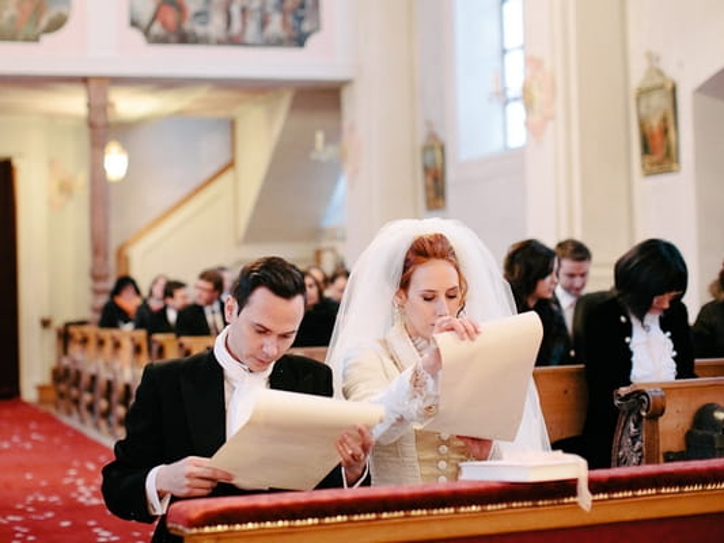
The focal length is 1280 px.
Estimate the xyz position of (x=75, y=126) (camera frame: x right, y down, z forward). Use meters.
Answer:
(-4.28, -2.16, 19.07)

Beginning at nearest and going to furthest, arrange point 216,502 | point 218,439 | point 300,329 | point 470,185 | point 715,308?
1. point 216,502
2. point 218,439
3. point 715,308
4. point 300,329
5. point 470,185

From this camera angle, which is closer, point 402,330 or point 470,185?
point 402,330

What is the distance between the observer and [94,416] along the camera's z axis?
1430 cm

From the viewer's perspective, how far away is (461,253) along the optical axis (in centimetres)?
357

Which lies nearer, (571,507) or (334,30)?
(571,507)

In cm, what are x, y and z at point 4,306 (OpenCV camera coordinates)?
(-522, 51, 1865)

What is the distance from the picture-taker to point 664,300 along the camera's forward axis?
5.13 metres

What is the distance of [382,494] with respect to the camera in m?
2.72

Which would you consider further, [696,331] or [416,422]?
[696,331]

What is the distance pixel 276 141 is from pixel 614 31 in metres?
7.01

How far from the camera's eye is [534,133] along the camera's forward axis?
39.1ft

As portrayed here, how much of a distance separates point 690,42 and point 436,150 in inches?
194

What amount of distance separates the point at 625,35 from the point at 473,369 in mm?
9001

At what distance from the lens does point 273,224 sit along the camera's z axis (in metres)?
19.4

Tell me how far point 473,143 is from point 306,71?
242 cm

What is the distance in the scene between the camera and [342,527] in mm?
2672

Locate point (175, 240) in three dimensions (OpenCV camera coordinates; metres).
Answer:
(-2.84, -0.47, 19.52)

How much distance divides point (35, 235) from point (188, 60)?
4.97 m

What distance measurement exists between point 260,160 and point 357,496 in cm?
1602

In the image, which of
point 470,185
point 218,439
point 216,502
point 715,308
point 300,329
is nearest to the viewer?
point 216,502

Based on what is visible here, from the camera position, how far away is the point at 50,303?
1910cm

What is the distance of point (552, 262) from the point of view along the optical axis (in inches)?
247
